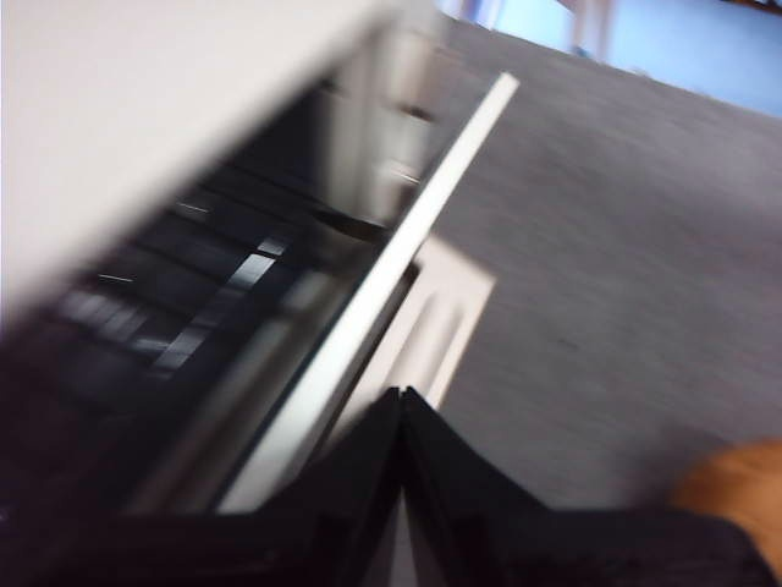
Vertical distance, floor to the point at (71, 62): 204 millimeters
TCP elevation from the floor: 179 millimeters
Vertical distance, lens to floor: 294 millimeters
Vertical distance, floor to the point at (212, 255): 36 millimeters
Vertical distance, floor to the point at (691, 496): 35 millimeters
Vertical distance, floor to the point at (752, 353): 0 millimeters
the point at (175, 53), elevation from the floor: 204 millimeters
